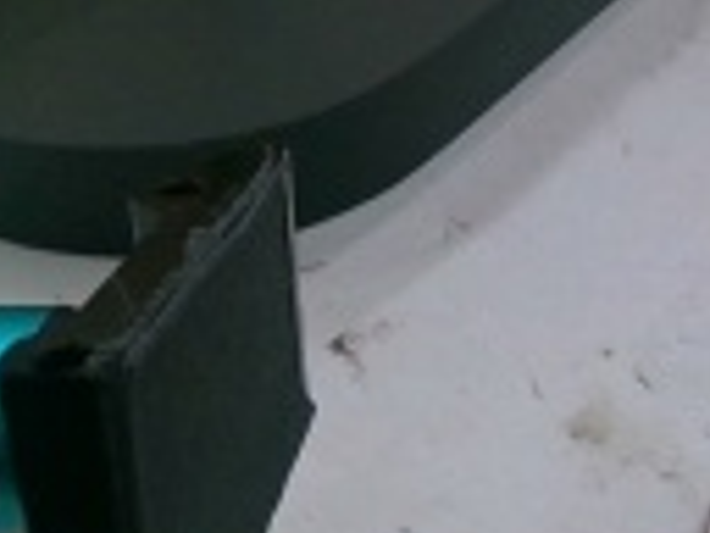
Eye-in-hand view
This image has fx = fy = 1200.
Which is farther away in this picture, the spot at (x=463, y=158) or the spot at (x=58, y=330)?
The spot at (x=463, y=158) lies farther out.
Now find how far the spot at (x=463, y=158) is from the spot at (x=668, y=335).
Best guess: 2.7 inches.
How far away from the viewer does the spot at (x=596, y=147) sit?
Roughly 10.8 inches.
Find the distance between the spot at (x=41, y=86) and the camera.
Its depth is about 11.7 inches.
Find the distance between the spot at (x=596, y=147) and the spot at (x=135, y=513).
Approximately 8.4 inches.
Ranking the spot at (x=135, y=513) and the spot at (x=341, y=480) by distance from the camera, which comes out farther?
The spot at (x=341, y=480).
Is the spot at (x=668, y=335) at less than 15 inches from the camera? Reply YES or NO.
YES
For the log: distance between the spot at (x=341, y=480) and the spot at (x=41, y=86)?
roughly 5.3 inches
